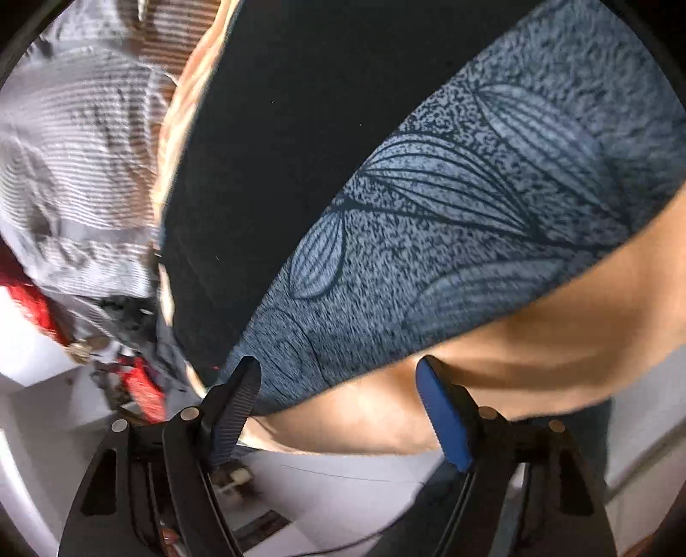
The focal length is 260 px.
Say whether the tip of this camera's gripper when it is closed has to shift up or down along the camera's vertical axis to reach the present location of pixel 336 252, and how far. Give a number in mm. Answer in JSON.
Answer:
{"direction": "up", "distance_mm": 51}

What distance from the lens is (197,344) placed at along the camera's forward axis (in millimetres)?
270

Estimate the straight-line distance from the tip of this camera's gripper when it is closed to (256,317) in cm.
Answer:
5.6

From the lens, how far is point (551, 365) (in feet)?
0.226

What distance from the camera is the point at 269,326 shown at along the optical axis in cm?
14.1

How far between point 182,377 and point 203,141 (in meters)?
0.629

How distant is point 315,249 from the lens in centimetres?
9.9

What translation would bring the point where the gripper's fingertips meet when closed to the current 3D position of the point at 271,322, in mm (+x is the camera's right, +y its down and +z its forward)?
(-36, -21, 9)

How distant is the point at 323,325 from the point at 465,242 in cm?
6.8

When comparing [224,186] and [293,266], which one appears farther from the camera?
[224,186]

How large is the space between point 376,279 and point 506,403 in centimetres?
7.8

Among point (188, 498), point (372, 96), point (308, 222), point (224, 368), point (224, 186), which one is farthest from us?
point (224, 368)

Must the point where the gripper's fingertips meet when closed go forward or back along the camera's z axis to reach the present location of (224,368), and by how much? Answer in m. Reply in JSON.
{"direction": "forward", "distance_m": 0.093}

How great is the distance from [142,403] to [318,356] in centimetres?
159.0

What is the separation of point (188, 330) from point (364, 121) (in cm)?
31.1

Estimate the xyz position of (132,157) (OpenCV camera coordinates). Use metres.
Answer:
(-0.340, -0.226, 0.298)

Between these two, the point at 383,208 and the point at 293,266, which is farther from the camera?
the point at 293,266

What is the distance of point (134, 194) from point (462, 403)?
1.834ft

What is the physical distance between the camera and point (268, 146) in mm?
105

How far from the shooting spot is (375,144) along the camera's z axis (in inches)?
2.70

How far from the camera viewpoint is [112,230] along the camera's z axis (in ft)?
1.309

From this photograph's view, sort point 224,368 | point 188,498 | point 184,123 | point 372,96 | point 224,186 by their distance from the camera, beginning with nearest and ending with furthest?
point 188,498 < point 372,96 < point 224,186 < point 224,368 < point 184,123

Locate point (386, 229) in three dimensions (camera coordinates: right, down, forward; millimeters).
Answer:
(14, -19, 76)

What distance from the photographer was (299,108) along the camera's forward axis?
0.281 ft

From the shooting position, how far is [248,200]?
0.126m

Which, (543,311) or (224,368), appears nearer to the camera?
(543,311)

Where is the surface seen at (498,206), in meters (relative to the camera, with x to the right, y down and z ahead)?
(0.037, -0.020, 0.051)
